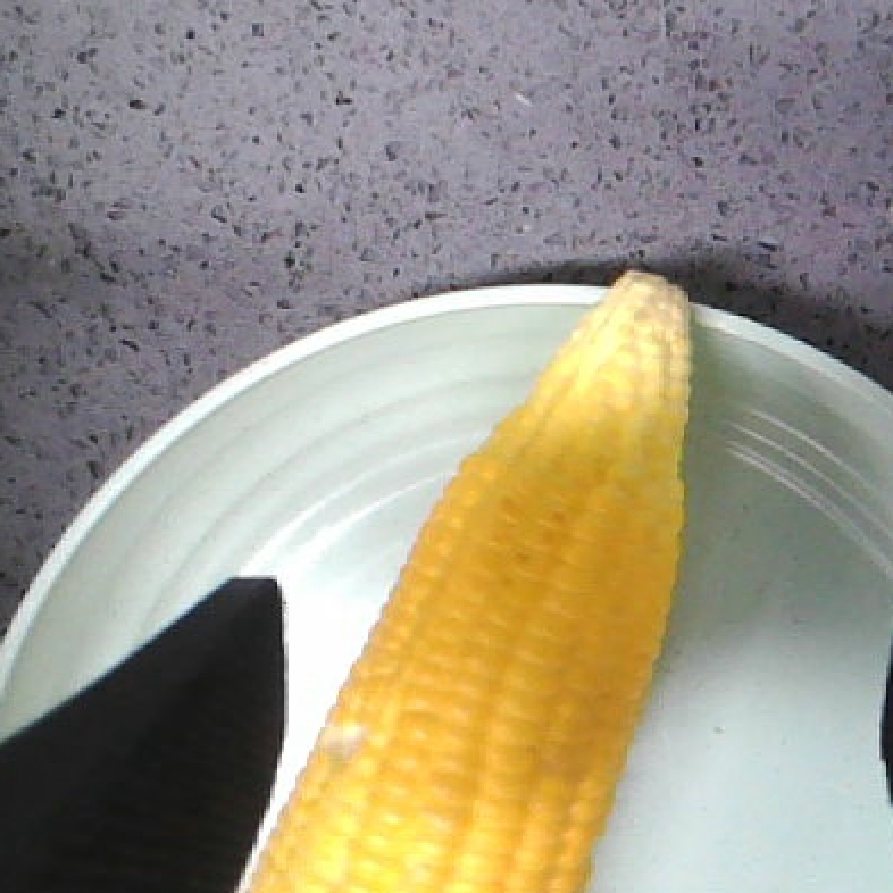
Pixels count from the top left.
The lateral offset of the cream plate from the gripper fingertips is 2.7cm to the right.
From the hand's current position, the corn is to the left.
Ignoring sideways offset, the cream plate is ahead of the fingertips along the approach axis by 5.5cm.
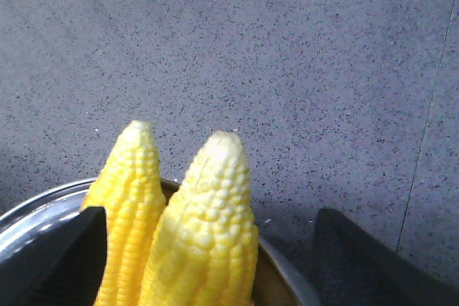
The lateral offset of the corn at pixel (x=198, y=278) from the gripper fingertips is 0.5cm to the left.
Ignoring sideways offset, the corn at pixel (x=198, y=278) is ahead of the fingertips along the approach axis by 1.1cm.
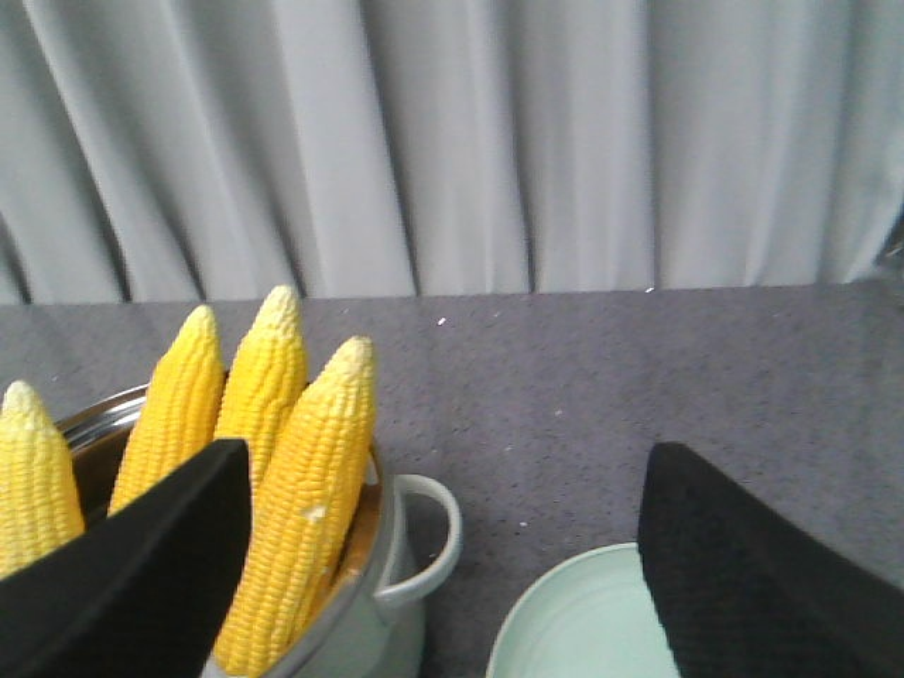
The lateral offset of the green plate from the gripper fingertips is 8.1cm to the right.
Ignoring sideways offset, the green plate is ahead of the fingertips along the approach axis by 22.2cm.
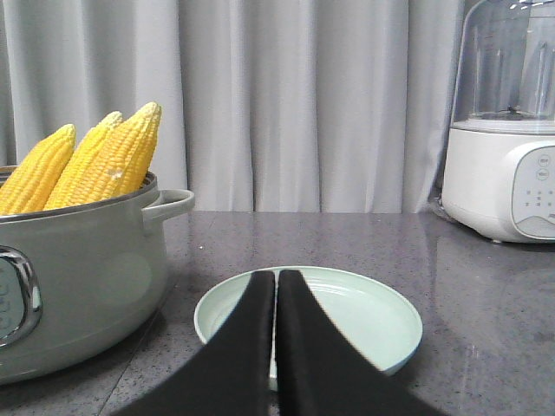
The lateral offset of the corn at pixel (x=26, y=191) from the gripper fingertips is 24.4cm to the left.
Ignoring sideways offset, the pot is ahead of the fingertips along the approach axis by 17.8cm.
